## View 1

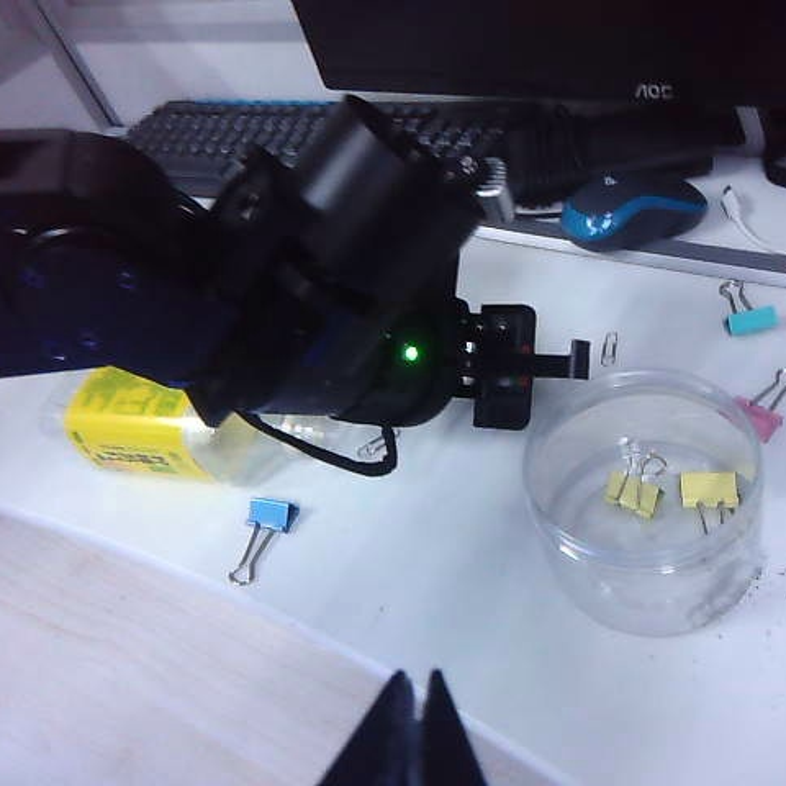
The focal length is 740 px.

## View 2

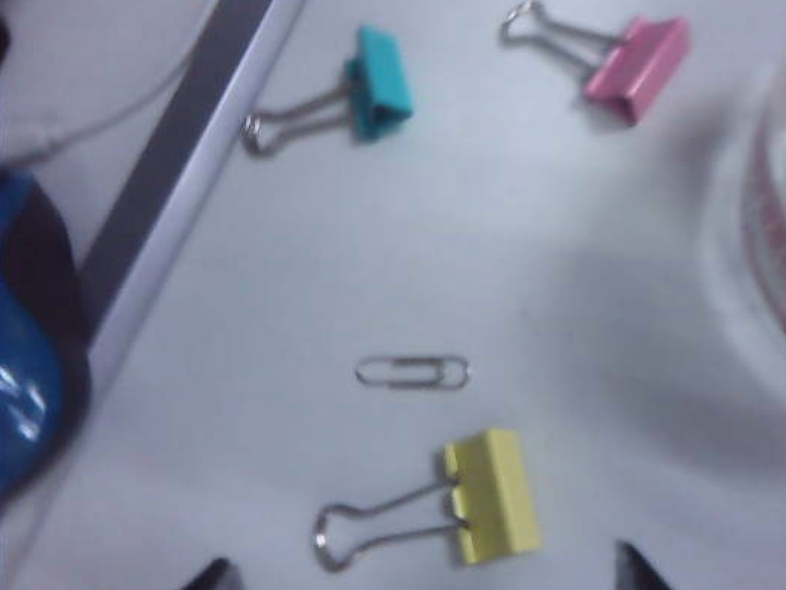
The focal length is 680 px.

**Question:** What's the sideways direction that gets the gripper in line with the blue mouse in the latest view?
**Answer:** left

